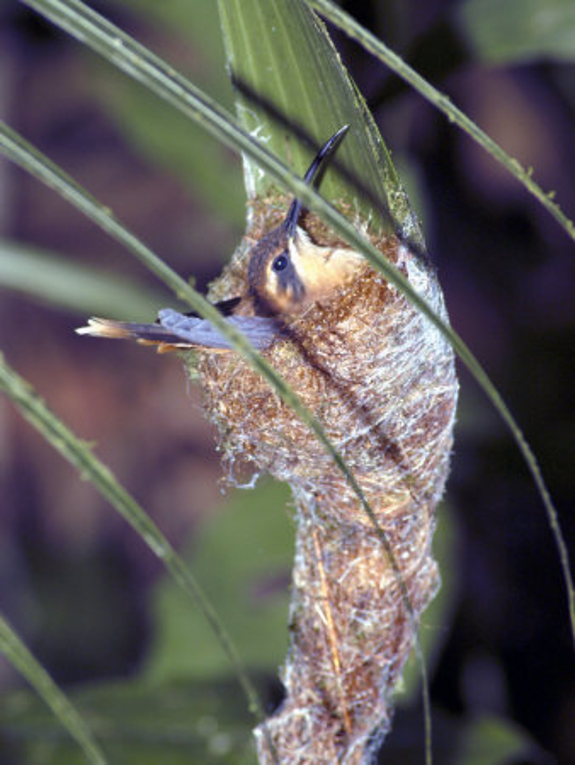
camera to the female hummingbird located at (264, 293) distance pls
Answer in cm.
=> I'd estimate 21.9cm.
